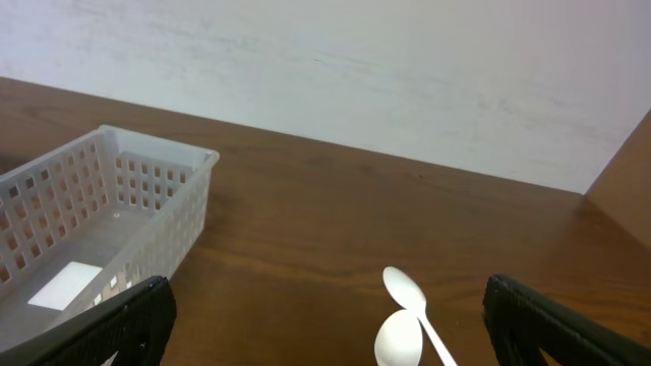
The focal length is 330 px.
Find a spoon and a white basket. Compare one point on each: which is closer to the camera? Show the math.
Spoon: at (399, 341), depth: about 27.7 cm
White basket: at (103, 203), depth: about 34.9 cm
Comparison: 27.7 < 34.9
Closer to the camera: spoon
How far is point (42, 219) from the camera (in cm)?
30.8
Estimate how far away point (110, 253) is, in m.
0.300
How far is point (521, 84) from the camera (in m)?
0.567
